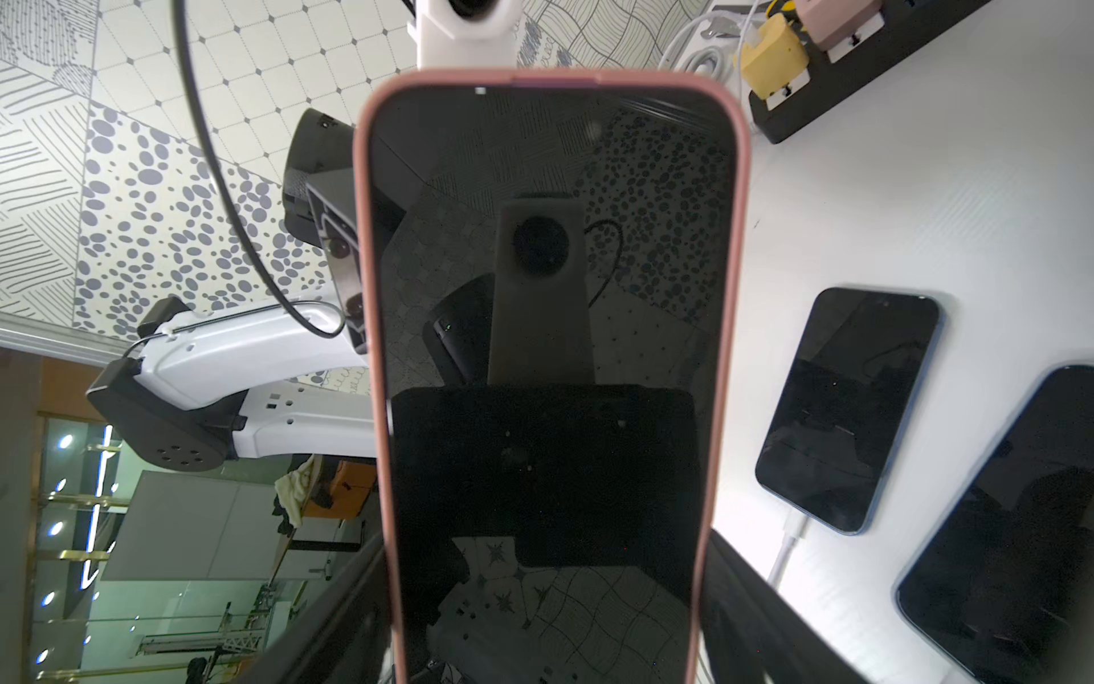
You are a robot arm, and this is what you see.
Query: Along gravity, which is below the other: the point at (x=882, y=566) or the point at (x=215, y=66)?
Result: the point at (x=882, y=566)
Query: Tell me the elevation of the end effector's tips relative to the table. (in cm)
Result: roughly 25.0 cm
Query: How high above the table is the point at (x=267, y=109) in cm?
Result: roughly 44.1 cm
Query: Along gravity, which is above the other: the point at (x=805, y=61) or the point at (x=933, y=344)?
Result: the point at (x=805, y=61)
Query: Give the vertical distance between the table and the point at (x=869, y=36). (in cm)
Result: roughly 3.1 cm
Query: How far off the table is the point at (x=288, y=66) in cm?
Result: roughly 43.1 cm
